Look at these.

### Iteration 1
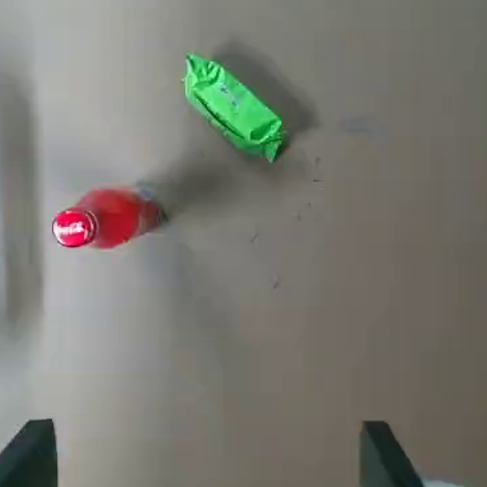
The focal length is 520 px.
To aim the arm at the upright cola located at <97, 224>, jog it 9.9 cm to the left and 4.3 cm up.
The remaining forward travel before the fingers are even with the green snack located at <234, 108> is 34.0 cm.
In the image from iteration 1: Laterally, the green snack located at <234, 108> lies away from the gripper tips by 0.1 cm to the right.
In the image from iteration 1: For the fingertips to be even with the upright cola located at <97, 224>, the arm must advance 23.5 cm.

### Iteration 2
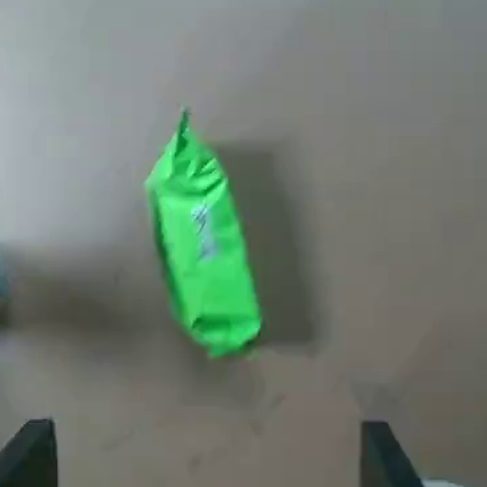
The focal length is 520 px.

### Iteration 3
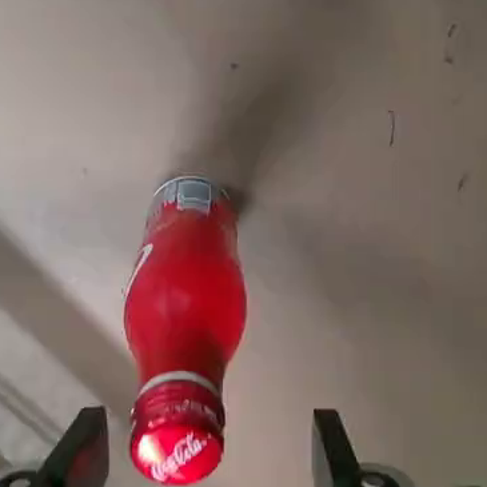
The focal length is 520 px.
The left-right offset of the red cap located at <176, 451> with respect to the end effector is 1.0 cm to the left.

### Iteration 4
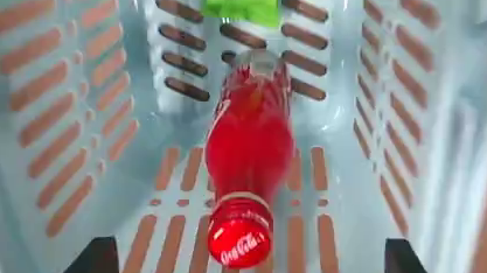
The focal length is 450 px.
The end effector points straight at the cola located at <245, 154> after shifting 0.9 cm to the left and 1.0 cm up.
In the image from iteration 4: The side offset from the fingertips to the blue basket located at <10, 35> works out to 11.7 cm to the left.
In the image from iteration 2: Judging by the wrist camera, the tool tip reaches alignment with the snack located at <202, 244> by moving up.
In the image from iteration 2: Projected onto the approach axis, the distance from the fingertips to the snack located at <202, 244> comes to 9.6 cm.
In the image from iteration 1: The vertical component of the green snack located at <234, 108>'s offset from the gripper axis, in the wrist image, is 14.2 cm up.
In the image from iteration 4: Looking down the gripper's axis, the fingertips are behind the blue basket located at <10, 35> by 6.2 cm.
